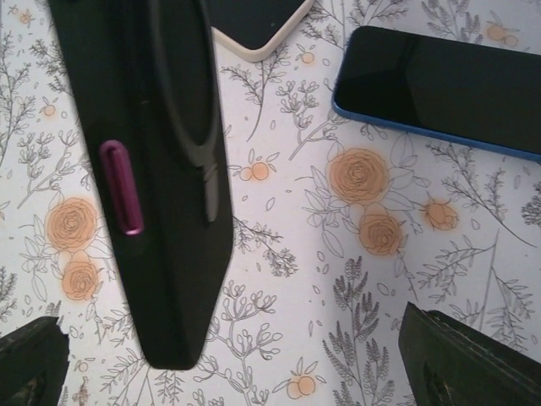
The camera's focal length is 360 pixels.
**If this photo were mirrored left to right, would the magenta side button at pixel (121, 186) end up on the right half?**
yes

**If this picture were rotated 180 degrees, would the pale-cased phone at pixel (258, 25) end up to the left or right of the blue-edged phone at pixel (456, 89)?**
right

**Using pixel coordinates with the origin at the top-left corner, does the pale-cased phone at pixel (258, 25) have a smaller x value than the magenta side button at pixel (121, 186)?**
no

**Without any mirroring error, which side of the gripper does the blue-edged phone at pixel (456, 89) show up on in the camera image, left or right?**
right

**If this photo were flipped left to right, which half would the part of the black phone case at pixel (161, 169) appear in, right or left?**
right

